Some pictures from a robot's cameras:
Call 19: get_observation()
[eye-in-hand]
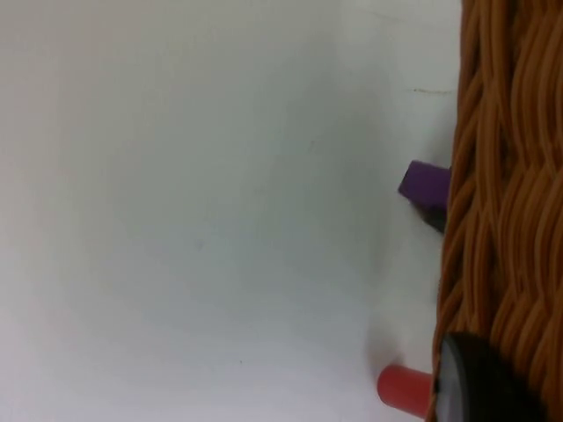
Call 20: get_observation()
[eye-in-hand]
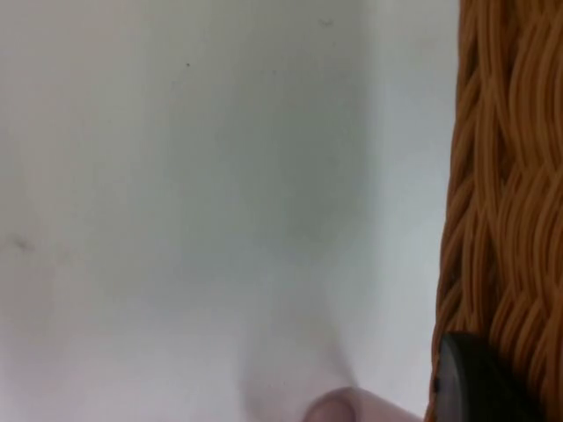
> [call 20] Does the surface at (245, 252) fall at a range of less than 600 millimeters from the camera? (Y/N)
Y
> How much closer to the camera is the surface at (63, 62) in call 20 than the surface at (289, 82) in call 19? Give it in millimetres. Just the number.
145
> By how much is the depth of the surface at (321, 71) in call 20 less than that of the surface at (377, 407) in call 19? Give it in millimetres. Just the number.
83
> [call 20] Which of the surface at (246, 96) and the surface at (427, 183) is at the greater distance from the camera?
surface at (427, 183)
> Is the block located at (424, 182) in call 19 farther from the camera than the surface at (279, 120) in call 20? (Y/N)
Y
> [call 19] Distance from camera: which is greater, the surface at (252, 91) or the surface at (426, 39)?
surface at (426, 39)
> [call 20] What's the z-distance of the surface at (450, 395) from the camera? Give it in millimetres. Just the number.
114
